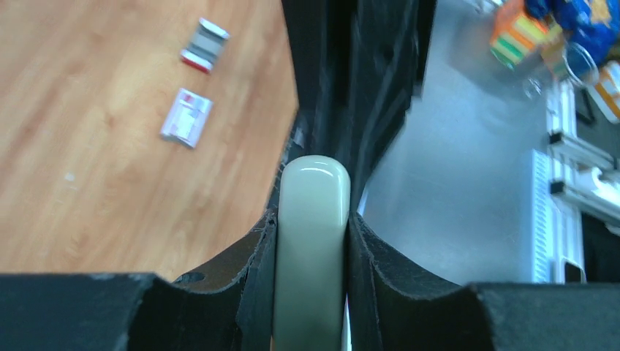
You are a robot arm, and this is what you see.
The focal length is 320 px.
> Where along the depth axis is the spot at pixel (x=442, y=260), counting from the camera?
around 47.7 cm
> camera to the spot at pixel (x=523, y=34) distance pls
around 60.9 cm
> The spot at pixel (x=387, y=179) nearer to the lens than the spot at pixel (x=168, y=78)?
no
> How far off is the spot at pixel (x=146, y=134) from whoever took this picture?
around 37.2 cm
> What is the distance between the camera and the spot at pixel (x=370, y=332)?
around 8.2 cm
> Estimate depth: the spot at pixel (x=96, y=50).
around 37.6 cm
